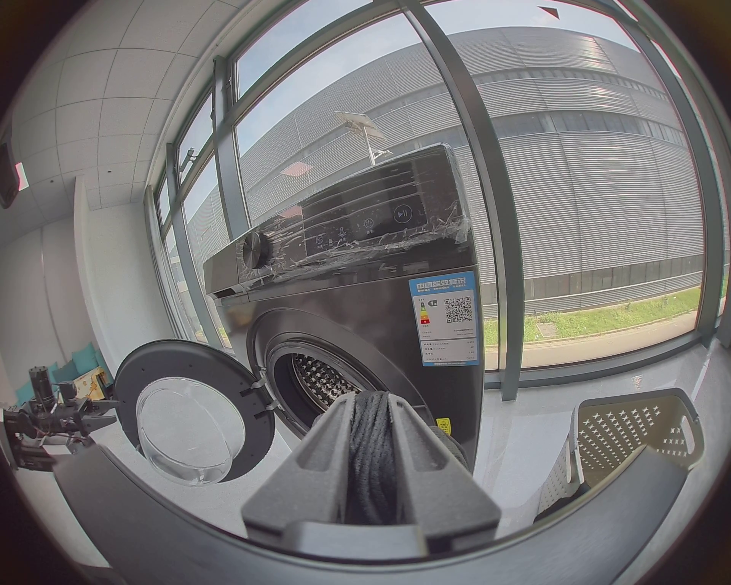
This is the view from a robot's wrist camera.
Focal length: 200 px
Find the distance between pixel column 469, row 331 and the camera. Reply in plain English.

Close to 19.6 centimeters.

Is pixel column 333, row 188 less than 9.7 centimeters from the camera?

Nope

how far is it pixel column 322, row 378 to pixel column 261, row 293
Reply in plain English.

Estimated: 33.4 centimeters.

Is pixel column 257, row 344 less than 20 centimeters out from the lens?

Nope

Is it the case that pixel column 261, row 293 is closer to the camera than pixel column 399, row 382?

Nope

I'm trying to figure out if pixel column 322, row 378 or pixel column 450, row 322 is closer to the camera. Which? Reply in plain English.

Pixel column 450, row 322.

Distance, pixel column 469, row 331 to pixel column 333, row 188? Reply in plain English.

The distance is about 22.4 centimeters.

